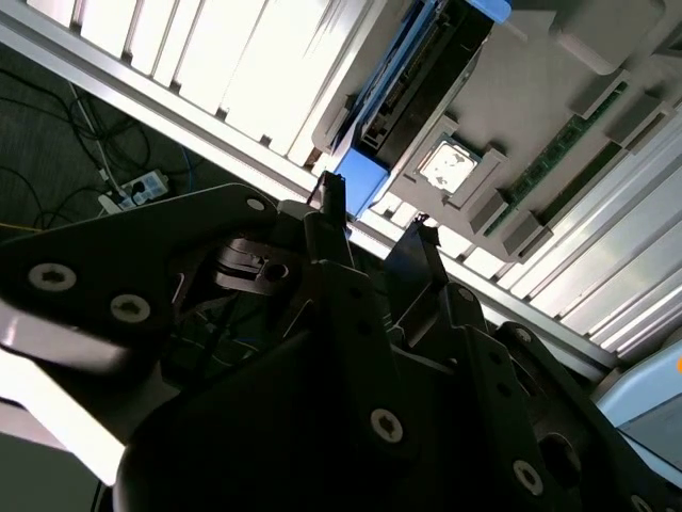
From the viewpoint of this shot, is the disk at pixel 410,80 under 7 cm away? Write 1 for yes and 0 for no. 0
